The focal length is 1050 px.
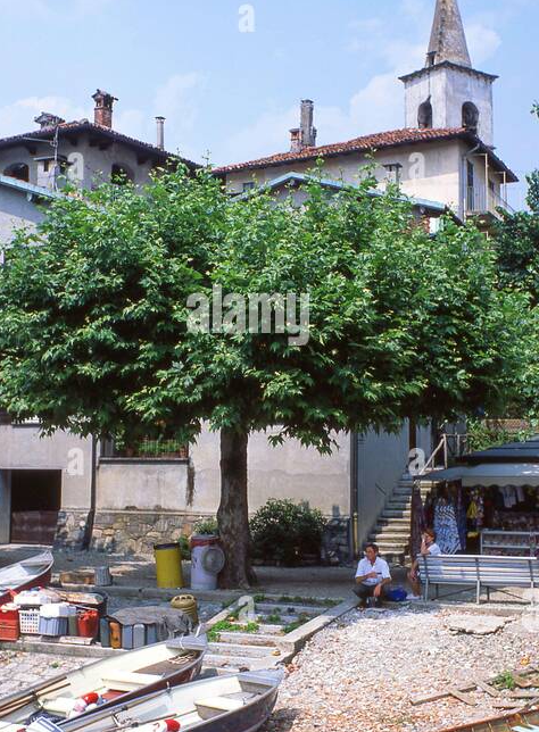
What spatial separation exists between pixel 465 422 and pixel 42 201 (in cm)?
1328

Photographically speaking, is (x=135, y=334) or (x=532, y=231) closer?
(x=135, y=334)

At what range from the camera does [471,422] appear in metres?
25.9

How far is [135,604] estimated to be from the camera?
1988cm

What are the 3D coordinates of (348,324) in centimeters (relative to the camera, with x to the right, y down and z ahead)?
(142, -75, 1888)

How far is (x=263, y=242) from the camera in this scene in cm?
1905

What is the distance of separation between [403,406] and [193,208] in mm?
5646

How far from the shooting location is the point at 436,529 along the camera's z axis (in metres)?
23.3

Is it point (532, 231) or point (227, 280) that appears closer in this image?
point (227, 280)

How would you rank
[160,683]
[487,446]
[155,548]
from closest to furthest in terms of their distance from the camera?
[160,683] → [155,548] → [487,446]

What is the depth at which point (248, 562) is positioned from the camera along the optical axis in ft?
69.9

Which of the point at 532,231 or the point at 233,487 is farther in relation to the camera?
the point at 532,231

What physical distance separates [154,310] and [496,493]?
9.38 metres

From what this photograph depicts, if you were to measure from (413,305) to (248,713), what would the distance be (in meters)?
8.64

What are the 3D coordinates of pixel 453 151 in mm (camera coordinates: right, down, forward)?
(6954, -8127, 39890)

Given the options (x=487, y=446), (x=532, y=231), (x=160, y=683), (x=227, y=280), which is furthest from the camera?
(x=532, y=231)

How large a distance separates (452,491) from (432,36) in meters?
30.3

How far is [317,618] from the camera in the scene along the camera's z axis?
18.4 meters

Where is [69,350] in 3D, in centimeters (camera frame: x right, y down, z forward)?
(-382, -29, 1994)

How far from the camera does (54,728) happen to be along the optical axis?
39.9 ft

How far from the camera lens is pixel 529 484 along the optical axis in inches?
870

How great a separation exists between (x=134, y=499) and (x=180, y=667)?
12.8m

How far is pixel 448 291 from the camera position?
20173 mm
